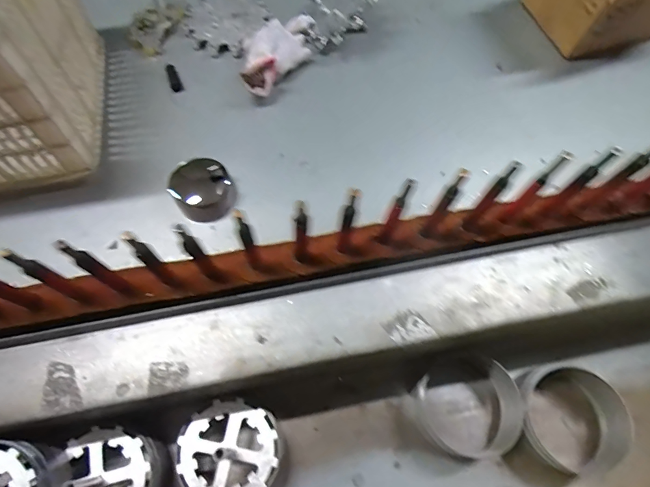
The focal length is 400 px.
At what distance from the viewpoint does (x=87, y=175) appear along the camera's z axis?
537 millimetres

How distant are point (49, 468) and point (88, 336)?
0.184 metres

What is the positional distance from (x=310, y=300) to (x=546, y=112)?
1.527 ft

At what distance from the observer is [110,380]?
1.409 ft

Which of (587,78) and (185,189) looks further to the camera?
(587,78)

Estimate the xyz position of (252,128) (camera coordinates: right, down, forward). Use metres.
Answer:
(-0.107, -0.169, 0.576)

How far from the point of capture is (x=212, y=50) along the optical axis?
63.5cm

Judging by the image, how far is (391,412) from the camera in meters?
0.596

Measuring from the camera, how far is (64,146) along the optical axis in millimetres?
484

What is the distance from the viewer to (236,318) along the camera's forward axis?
18.33 inches

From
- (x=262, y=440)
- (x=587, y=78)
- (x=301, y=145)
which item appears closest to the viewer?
(x=262, y=440)

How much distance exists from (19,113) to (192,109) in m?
0.226

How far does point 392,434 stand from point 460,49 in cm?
61.3

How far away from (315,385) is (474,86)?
0.526m

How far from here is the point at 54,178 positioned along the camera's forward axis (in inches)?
20.51

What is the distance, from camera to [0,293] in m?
0.396

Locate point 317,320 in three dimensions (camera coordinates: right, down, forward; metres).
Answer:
(-0.010, 0.093, 0.477)

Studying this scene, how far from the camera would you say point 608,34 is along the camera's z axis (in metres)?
0.633

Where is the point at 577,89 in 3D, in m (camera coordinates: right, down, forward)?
(0.386, -0.237, 0.629)

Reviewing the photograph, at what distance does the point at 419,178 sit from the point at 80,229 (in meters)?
0.490

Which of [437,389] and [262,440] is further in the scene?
[437,389]

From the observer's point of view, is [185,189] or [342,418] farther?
[342,418]

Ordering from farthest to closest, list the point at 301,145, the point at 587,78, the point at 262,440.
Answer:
the point at 587,78
the point at 301,145
the point at 262,440
